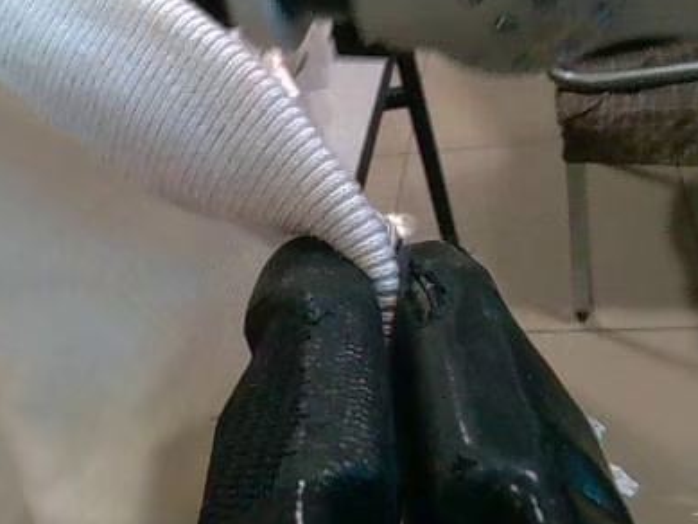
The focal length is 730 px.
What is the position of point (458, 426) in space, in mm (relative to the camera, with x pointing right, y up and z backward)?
(9, -14, -62)

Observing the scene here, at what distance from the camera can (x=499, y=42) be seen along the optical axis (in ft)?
0.60

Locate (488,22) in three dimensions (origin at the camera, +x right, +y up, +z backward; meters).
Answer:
(0.035, 0.060, -0.179)

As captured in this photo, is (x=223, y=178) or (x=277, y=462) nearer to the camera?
(x=277, y=462)

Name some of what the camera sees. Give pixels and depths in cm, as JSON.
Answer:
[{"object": "white shirt", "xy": [95, 69], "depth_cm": 8.4}]

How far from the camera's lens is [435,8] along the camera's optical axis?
7.07 inches

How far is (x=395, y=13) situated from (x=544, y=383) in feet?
0.45

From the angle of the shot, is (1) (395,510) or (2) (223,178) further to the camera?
(2) (223,178)

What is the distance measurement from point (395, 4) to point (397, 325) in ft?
0.42

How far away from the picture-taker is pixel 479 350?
69 millimetres

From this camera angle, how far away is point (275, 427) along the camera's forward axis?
6.3 cm

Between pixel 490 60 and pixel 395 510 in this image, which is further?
pixel 490 60

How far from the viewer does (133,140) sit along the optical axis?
0.283 ft

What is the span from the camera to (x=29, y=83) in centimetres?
9.0

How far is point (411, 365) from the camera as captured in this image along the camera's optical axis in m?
0.07

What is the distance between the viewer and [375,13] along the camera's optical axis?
0.19 meters

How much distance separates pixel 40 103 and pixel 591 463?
7.6 cm
